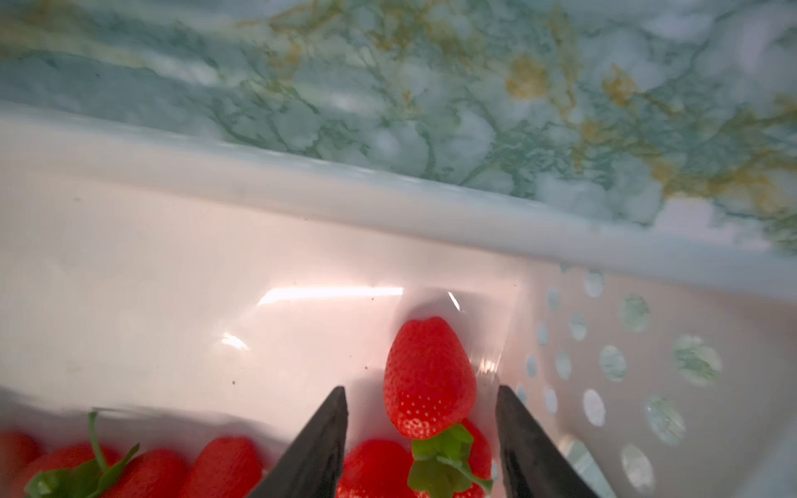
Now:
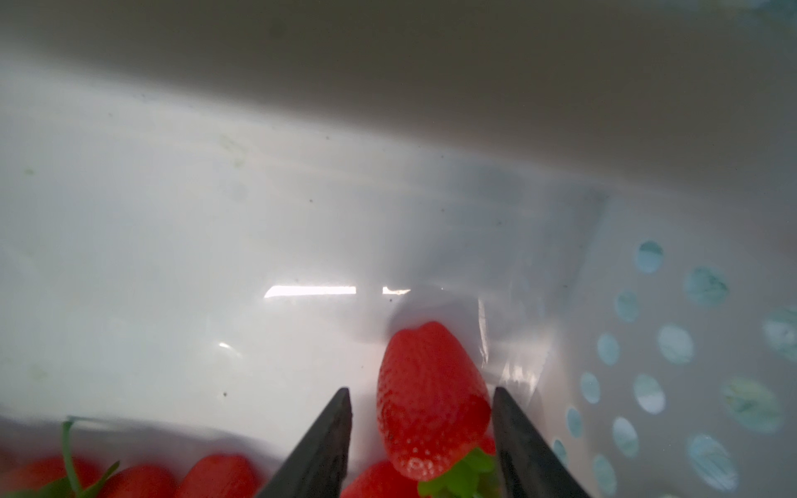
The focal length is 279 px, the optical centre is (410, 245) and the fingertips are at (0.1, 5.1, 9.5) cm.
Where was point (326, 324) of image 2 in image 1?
[322, 320]
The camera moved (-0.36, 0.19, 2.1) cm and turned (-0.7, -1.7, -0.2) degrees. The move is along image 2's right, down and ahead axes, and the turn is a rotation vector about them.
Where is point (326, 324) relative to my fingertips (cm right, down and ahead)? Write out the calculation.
In image 1: (322, 320)
Lens distortion: small
Without the rotation = (322, 320) rotated by (0.7, 1.7, 0.2) degrees = (331, 315)
Shift in y = 315 − 324 = -9 px, too small to triangulate
Estimated depth ≈ 10.6 cm
Right of the camera ≈ -3.2 cm
Down from the camera ≈ 2.8 cm
From the fingertips = (right, down, depth) − fingertips = (-3.2, 2.8, 10.6) − (0.1, 5.1, 9.5) = (-3.3, -2.3, 1.1) cm
Between the fingers? no
